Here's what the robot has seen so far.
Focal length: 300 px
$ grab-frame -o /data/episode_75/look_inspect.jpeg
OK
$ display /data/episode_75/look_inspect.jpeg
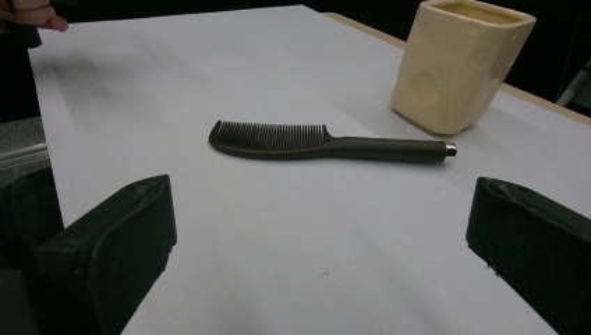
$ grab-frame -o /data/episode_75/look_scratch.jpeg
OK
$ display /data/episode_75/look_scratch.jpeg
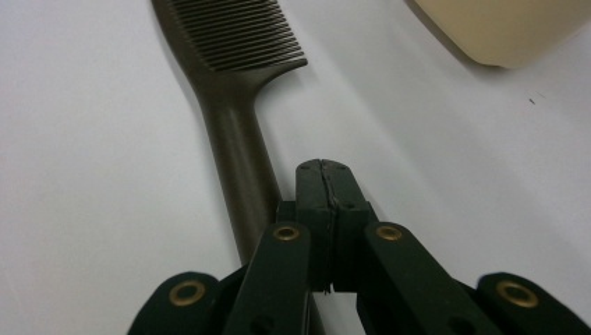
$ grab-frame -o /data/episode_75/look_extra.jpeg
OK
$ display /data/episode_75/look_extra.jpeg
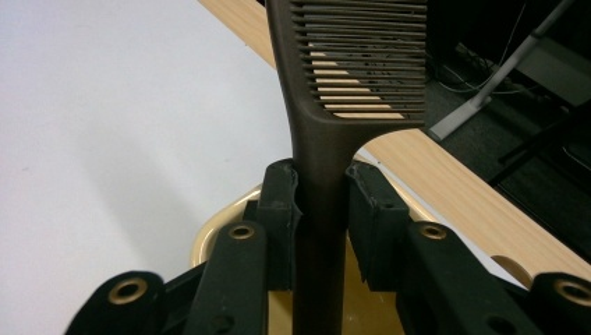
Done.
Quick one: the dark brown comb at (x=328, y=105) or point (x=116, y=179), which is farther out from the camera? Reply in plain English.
point (x=116, y=179)

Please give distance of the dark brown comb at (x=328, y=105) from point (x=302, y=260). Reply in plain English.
Just about 4.8 cm.

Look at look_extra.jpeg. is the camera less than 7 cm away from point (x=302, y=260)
No.

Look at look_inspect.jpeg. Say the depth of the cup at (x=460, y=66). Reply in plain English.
Around 25.8 cm.

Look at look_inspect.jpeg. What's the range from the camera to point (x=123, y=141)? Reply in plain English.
Somewhere near 26.2 cm.

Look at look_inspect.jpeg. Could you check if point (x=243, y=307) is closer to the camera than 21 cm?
Yes.

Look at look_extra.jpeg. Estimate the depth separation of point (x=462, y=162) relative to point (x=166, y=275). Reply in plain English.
100.9 cm more distance.

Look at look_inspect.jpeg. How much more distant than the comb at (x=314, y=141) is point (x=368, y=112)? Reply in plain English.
I'd say 6.5 cm.

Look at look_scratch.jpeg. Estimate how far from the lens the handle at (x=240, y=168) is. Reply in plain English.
Depth: 8.6 cm.

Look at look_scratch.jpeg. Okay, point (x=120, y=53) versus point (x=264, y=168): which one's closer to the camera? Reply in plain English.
Point (x=264, y=168) is nearer.

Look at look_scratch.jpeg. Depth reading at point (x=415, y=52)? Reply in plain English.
Depth: 13.3 cm.

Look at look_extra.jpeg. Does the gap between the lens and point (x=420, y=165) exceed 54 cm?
No.

